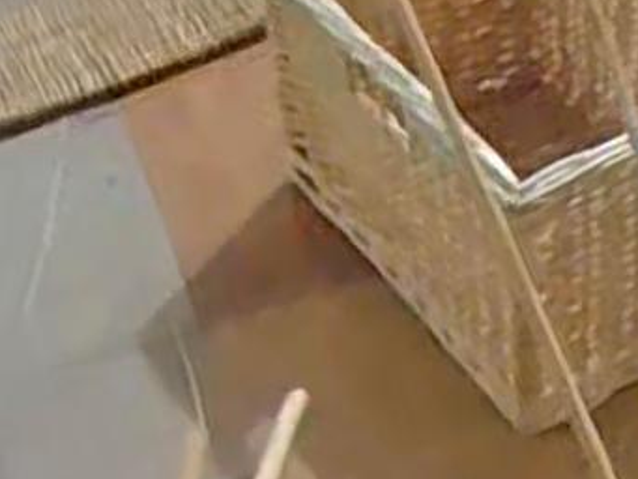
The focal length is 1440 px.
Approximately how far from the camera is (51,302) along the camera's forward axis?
1.24 metres

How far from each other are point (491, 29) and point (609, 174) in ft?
1.31

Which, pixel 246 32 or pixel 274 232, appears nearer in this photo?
pixel 274 232

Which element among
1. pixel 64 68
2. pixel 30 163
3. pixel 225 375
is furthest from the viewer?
pixel 64 68

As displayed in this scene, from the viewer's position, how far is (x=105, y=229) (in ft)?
4.26

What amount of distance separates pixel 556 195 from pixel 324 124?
0.32 metres

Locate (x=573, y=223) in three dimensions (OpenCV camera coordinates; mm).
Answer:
(170, -11, 960)

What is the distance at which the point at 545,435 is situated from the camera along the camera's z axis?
1.07 m

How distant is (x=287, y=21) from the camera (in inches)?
46.51

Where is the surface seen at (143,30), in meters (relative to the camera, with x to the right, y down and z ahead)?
(-0.191, -0.227, 1.578)

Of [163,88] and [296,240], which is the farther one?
[163,88]

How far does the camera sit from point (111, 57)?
153.2 cm

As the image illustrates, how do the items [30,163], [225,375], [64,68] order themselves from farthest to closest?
[64,68] → [30,163] → [225,375]

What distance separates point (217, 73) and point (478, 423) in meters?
0.47

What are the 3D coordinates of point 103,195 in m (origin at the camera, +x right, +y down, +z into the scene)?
(-0.194, -0.040, 1.322)

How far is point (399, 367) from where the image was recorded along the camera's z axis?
116.0 centimetres

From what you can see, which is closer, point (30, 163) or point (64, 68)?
point (30, 163)

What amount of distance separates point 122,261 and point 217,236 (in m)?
0.09

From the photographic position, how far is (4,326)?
1.23m

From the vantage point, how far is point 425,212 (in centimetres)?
110.4

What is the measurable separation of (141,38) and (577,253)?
2.403 feet

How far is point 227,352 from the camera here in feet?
3.95

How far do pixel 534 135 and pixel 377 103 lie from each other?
269mm
